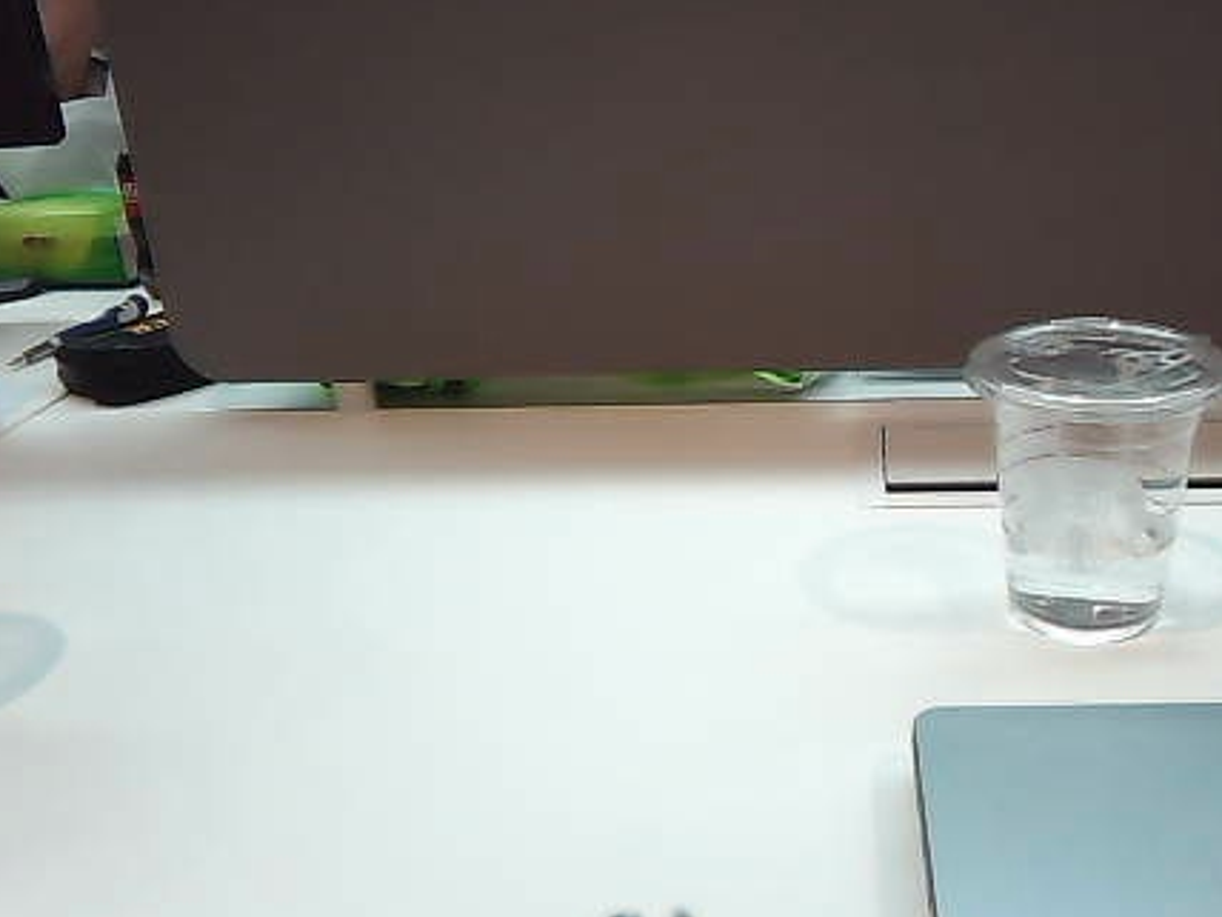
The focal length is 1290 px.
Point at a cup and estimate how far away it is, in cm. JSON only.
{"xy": [1100, 401], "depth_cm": 45.2}
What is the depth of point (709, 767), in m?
0.428
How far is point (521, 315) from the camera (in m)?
0.740
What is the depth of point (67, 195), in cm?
110.5
